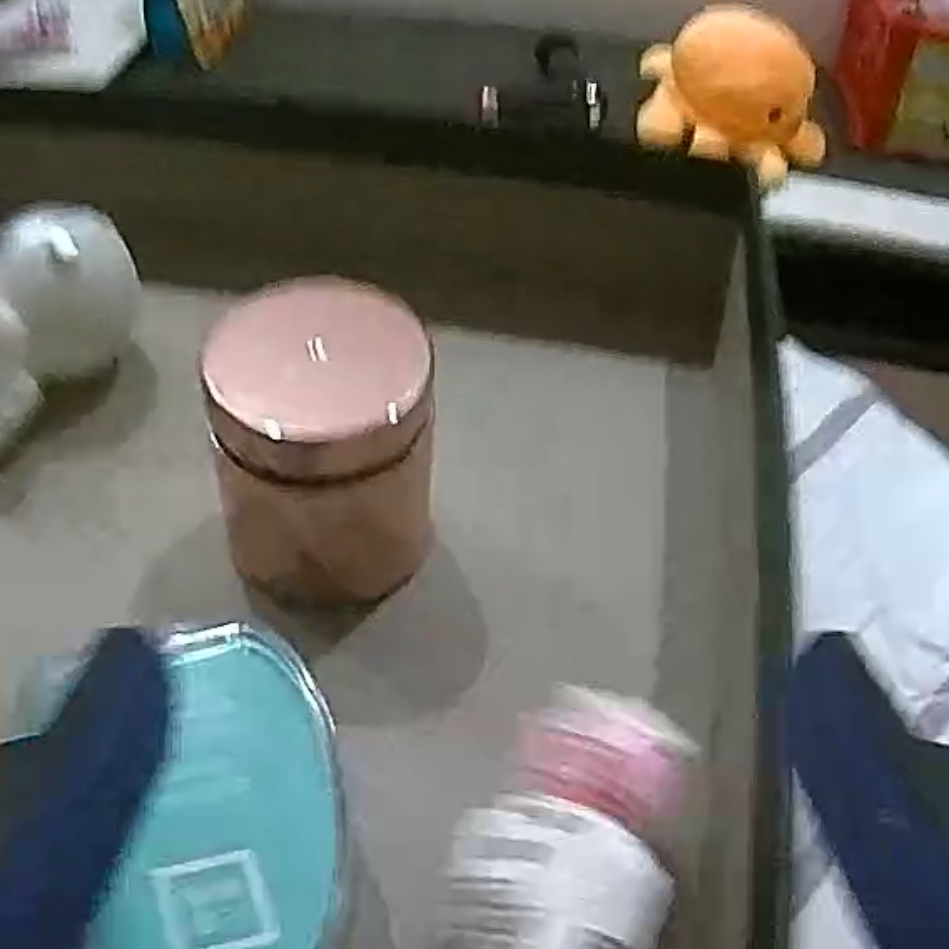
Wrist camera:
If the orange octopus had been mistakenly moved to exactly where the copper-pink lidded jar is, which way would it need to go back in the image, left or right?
right
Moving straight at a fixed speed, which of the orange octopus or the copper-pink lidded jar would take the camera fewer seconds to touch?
the copper-pink lidded jar
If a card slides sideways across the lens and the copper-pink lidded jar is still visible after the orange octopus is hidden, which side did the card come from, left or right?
right
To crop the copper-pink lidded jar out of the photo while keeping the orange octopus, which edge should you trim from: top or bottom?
bottom
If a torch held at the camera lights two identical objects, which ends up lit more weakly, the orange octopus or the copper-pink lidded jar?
the orange octopus
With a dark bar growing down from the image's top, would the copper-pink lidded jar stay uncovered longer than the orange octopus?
yes
